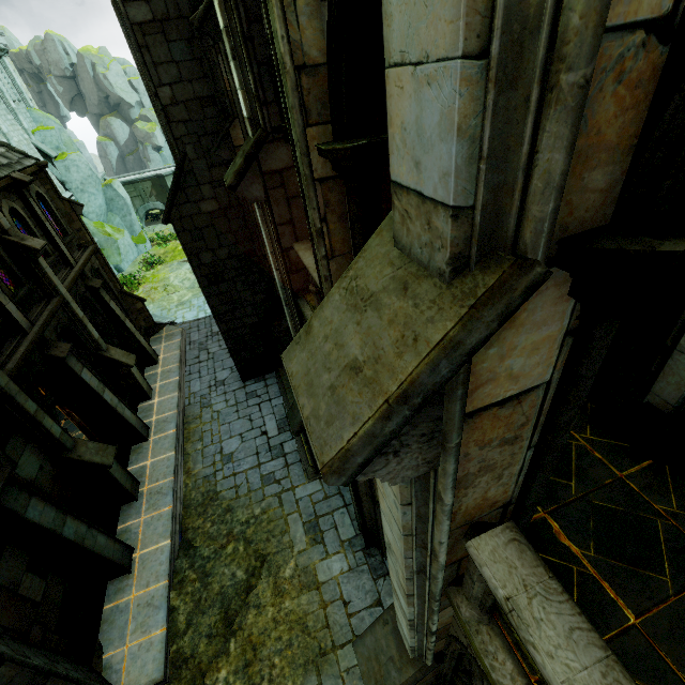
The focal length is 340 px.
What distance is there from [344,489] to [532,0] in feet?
38.6

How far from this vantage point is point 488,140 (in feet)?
3.30

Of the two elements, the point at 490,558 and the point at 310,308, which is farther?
the point at 310,308

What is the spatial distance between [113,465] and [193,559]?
3871 mm

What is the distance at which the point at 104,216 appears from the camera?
86.1ft

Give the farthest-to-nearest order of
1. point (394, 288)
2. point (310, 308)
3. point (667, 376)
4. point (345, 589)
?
point (345, 589), point (310, 308), point (667, 376), point (394, 288)

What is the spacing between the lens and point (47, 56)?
172ft

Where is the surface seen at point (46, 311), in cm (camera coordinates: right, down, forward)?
(-953, -98, 1103)

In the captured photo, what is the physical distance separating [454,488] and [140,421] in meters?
14.8

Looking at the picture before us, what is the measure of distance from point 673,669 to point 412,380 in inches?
137

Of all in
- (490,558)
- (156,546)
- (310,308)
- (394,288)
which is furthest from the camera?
(156,546)

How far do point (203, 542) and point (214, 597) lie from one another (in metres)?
1.70

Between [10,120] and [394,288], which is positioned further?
[10,120]

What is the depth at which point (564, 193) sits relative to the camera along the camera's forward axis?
1.11 metres

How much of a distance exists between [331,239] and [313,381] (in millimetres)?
2935

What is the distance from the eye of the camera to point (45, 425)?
9141mm

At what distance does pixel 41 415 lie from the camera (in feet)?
29.9

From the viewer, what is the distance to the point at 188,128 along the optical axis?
10.1 meters

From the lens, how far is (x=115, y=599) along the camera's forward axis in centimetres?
930

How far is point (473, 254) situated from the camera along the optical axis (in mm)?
1224

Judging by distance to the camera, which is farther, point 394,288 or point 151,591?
point 151,591

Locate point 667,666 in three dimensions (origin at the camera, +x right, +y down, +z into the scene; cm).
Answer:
(246, 245, 260)

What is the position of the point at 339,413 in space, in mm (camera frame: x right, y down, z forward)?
(-12, 310, 1493)
